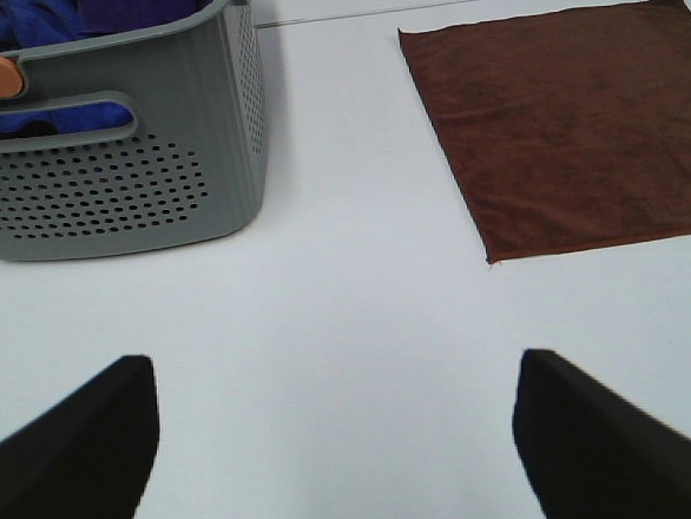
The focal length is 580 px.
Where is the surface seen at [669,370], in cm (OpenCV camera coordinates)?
(21.0, 7.2, 38.8)

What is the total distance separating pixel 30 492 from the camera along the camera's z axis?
0.239 feet

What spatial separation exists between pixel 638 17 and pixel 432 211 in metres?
0.381

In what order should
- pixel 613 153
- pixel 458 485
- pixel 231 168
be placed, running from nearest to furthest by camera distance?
pixel 458 485
pixel 231 168
pixel 613 153

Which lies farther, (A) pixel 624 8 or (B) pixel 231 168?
(A) pixel 624 8

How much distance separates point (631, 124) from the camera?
537 millimetres

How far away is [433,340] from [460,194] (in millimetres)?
147

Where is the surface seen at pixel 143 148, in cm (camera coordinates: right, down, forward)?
(-13.3, -7.3, 37.9)

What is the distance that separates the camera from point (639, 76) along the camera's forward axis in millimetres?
581

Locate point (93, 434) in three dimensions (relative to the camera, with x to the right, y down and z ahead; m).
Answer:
(-0.039, 0.027, 0.092)

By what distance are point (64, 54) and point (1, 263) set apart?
22.8cm

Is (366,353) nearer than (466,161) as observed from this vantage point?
Yes

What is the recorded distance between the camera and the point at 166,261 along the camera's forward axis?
0.462m

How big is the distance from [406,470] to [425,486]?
1.4cm

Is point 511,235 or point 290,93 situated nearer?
point 511,235

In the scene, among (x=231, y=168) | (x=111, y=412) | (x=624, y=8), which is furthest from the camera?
(x=624, y=8)

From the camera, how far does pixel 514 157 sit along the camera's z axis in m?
0.518

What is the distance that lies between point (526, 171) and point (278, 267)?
9.04 inches

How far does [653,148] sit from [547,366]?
0.484 m

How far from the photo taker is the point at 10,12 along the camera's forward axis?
0.501 meters

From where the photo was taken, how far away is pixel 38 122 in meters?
0.363

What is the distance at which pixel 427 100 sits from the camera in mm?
576

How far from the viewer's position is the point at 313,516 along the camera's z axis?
0.340 m
